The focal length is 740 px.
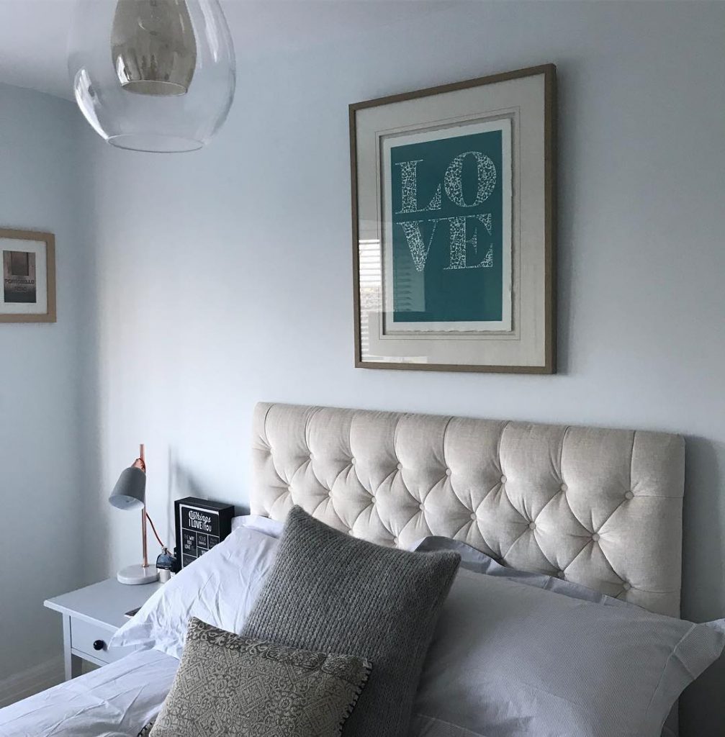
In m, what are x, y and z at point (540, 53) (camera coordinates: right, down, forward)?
(0.49, -0.87, 2.04)

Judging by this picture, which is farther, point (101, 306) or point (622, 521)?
point (101, 306)

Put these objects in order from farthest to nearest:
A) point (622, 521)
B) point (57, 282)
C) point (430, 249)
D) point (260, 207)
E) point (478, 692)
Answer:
1. point (57, 282)
2. point (260, 207)
3. point (430, 249)
4. point (622, 521)
5. point (478, 692)

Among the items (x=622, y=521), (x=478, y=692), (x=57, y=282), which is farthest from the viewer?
(x=57, y=282)

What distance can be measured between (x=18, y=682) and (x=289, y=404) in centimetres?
171

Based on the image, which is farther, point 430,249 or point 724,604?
point 430,249

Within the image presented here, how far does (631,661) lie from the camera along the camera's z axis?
1.55 m

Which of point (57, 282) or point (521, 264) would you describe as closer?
point (521, 264)

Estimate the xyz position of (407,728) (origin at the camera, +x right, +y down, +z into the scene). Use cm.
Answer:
(9, 75, 153)

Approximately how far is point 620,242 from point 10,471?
8.22 feet

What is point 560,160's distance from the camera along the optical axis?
2.03 m

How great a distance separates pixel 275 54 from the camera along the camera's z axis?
257 cm

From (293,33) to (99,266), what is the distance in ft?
4.44

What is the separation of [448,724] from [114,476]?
2.09 meters

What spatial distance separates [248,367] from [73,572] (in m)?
1.40

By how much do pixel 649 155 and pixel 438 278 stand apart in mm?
665

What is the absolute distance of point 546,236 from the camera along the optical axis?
203cm

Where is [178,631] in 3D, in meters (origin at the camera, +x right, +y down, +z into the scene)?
(-0.52, 0.74, 2.09)

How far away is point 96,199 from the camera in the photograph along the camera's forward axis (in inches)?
124

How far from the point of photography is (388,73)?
232cm

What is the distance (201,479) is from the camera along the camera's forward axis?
113 inches

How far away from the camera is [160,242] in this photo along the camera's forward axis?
9.63ft

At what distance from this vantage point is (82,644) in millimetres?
2564
